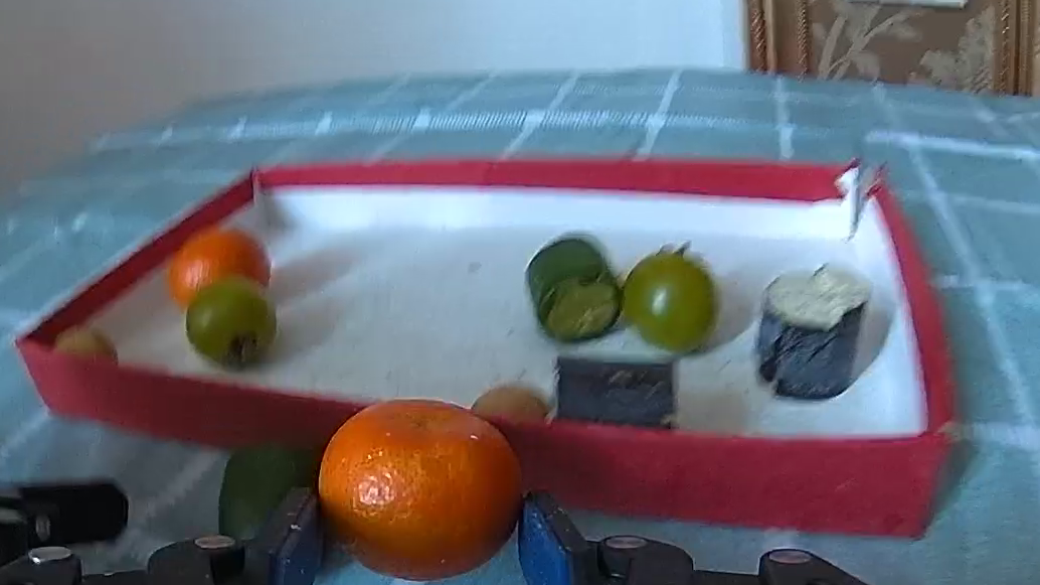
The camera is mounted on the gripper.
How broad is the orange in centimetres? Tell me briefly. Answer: A grasp on the orange requires a jaw opening of about 3.6 cm.
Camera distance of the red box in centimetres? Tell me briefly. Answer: The distance between the lens and the red box is 16.9 cm.
